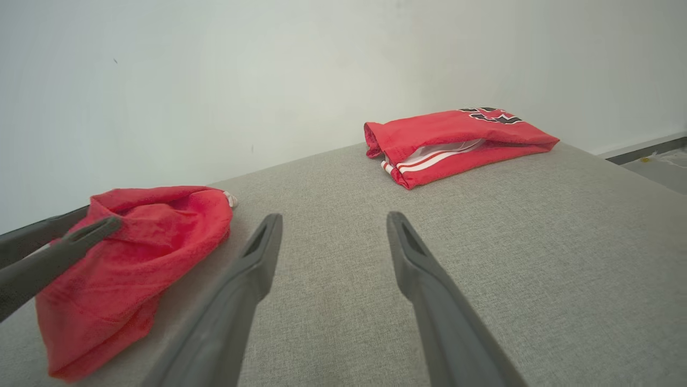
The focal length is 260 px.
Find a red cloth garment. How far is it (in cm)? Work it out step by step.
Pixel: (440, 144)
Opposite edges: (385, 156), (546, 133)
Size in pixels = sqrt((546 - 385)^2 + (156 - 133)^2) = 163 px
True size: about 20.4 cm
Distance from the camera = focal length * true size / size in pixels = 260 * 20.4 / 163 = 32.5 cm
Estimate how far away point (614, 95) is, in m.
0.646
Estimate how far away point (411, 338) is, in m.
0.170
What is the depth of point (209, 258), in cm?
26.4
